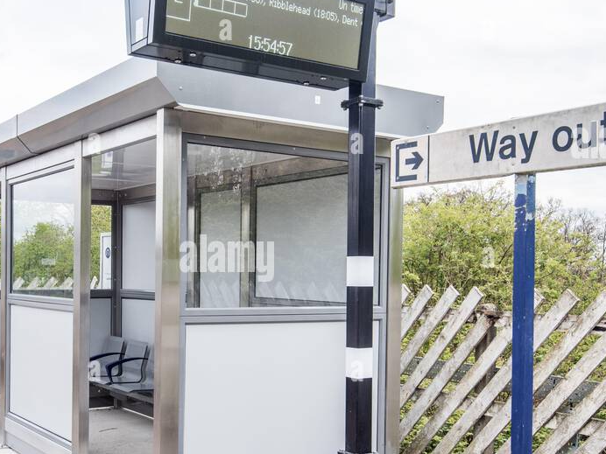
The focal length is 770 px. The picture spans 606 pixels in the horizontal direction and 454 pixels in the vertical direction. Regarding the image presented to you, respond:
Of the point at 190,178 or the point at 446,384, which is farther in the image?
the point at 446,384

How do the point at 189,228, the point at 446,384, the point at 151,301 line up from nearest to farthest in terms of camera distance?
the point at 189,228, the point at 446,384, the point at 151,301

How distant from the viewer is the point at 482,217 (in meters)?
8.76

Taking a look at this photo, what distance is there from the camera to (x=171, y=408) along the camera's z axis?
14.3 feet

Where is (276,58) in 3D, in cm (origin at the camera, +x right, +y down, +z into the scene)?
(-13, -75, 353)

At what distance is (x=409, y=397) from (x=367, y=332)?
220 centimetres

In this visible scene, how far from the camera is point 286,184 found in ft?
17.1

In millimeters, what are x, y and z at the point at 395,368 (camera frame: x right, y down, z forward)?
(637, 983, 5329)

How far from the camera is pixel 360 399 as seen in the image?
12.4 feet

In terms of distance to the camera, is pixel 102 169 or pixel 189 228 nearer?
pixel 189 228

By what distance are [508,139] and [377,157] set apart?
243 centimetres

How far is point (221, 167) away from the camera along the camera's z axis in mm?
4854

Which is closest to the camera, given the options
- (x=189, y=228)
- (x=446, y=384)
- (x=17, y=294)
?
(x=189, y=228)

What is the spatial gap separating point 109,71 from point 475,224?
5.15m

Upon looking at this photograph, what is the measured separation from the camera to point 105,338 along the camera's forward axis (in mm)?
8852

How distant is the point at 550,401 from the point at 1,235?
194 inches

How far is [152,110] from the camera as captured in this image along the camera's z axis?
177 inches

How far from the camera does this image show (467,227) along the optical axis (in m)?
8.70

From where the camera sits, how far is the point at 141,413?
850cm

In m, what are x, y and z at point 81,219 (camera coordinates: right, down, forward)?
(-1.64, -0.06, 5.59)

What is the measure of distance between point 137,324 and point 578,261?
16.1 ft

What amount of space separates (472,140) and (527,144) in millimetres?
260

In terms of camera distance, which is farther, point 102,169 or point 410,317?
point 102,169
